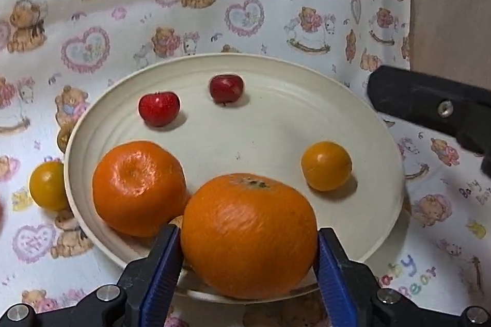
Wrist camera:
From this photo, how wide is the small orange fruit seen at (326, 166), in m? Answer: Just about 0.029 meters.
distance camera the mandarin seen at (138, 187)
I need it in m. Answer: The depth is 0.132 meters.
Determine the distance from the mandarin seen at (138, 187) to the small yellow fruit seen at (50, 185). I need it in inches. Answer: Somewhere around 2.4 inches.
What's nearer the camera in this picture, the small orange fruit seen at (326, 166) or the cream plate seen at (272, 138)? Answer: The nearer one is the small orange fruit.
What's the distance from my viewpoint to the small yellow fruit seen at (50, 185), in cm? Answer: 14.8 centimeters.
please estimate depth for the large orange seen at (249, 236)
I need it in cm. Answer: I'd estimate 9.7 centimeters.
